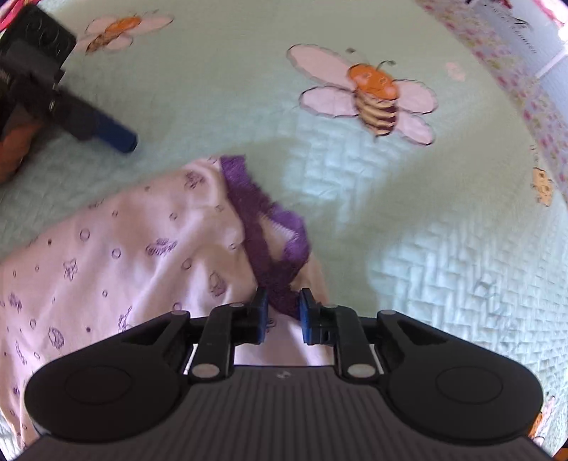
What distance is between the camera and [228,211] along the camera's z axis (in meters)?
0.174

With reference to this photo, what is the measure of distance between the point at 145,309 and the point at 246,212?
92mm

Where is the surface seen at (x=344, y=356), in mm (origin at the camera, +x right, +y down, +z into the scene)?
(15, 33, 63)

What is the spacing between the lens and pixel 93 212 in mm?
151

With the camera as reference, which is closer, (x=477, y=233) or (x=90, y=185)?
(x=90, y=185)

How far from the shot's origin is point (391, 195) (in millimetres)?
216

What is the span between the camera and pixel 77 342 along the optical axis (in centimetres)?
12.8

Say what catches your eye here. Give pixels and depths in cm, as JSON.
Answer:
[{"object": "green quilted bed cover", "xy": [444, 248], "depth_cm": 21.5}, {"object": "pale pink garment", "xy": [116, 270], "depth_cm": 14.6}]

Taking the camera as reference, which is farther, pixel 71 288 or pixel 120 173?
pixel 120 173

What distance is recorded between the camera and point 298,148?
0.209 meters

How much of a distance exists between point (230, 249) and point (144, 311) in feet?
0.223

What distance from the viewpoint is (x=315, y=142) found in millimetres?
214

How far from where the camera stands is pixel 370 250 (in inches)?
7.82

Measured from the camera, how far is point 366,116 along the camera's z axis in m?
0.234

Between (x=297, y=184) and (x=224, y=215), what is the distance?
61 mm

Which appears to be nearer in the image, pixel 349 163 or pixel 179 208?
pixel 179 208

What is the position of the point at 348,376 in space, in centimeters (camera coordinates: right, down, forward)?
(1.4, 3.4, 5.4)

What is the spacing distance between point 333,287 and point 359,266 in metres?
0.026
